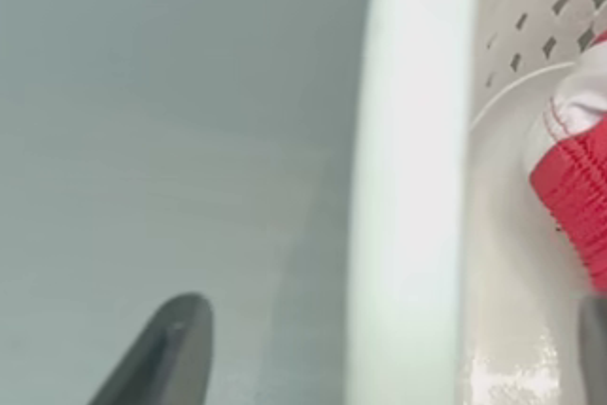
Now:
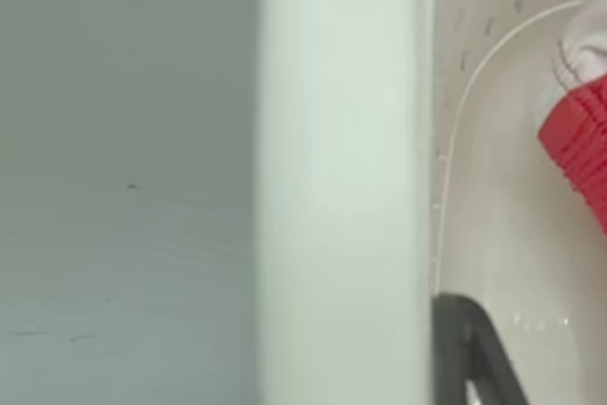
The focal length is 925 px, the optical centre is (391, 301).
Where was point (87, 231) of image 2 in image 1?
out of view
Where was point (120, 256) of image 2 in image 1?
out of view
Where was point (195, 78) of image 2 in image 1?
out of view
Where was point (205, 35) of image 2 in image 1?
out of view
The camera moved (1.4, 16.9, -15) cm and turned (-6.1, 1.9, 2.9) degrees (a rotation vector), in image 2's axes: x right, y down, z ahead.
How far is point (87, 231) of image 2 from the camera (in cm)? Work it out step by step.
In image 1: out of view, so can't triangulate
Depth ≈ 36.5 cm
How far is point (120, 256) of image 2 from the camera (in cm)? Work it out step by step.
In image 1: out of view, so can't triangulate
Depth ≈ 36.6 cm
